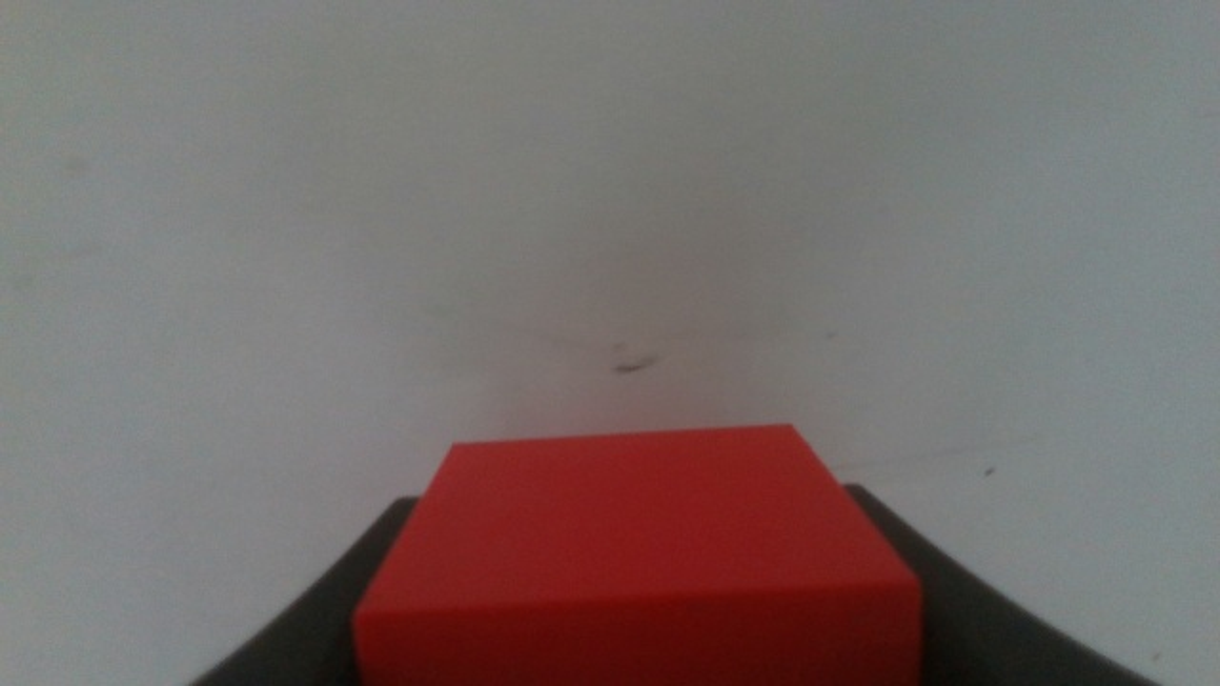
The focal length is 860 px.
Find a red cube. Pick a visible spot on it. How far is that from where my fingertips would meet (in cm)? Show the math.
Where the fingertips would meet: pixel (646, 554), depth ≈ 11.9 cm
Red cube: pixel (637, 559), depth ≈ 8.3 cm
Ahead = object depth - fingertip depth = 8.3 - 11.9 = -3.6 cm
Right of the fingertips ≈ -0.2 cm
Down from the fingertips ≈ -0.8 cm
Straight-line distance = √(ahead² + right² + down²) = √((-3.6)² + (-0.2)² + (-0.8)²) = 3.7 cm
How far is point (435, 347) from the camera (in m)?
0.140
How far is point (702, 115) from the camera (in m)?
0.140
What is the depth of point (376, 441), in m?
0.141
